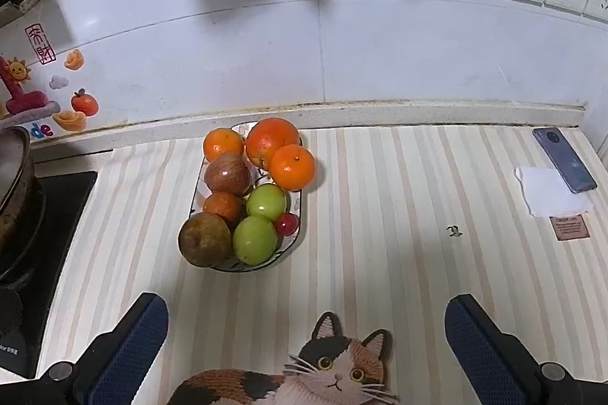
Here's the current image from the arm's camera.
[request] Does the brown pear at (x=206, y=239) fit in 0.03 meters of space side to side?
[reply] No.
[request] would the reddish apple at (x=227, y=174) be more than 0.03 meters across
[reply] Yes.
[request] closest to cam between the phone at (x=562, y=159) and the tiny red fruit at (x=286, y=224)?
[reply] The tiny red fruit.
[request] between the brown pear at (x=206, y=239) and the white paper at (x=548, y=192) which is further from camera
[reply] The white paper.
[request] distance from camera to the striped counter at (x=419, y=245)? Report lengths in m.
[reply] Around 0.449 meters.
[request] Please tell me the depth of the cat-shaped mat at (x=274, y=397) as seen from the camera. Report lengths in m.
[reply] Around 0.347 meters.
